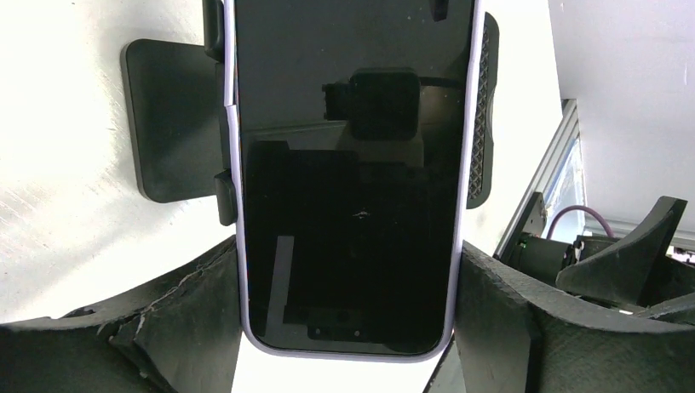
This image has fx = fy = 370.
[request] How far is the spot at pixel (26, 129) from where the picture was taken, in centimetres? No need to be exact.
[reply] 14
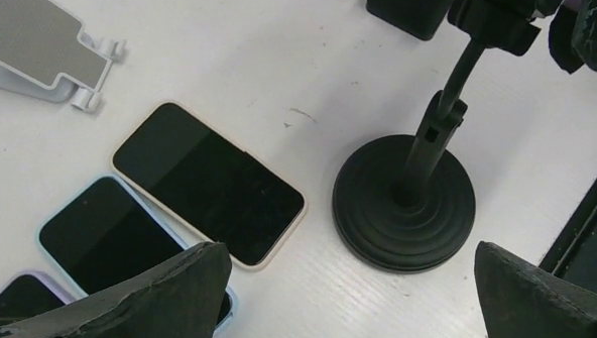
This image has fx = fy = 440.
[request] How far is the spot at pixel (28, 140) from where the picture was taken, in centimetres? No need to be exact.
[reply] 39
